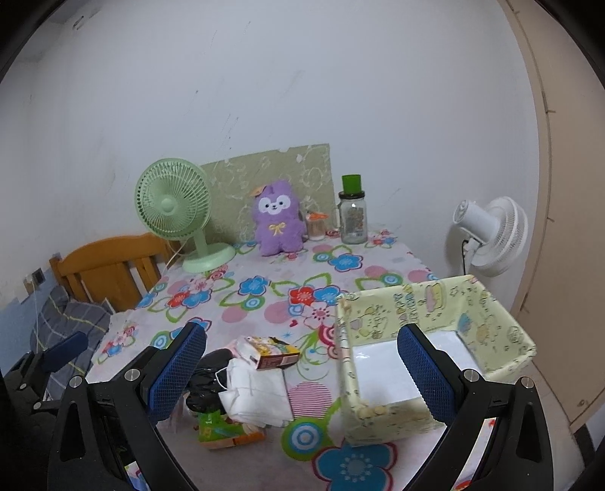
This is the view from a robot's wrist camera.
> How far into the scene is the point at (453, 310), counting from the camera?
10.4 inches
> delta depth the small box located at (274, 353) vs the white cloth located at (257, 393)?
1.9 inches
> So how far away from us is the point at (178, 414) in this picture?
8.8 inches
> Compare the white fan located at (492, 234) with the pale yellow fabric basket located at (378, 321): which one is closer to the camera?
the pale yellow fabric basket
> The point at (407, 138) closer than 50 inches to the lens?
yes
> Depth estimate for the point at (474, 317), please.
9.1 inches
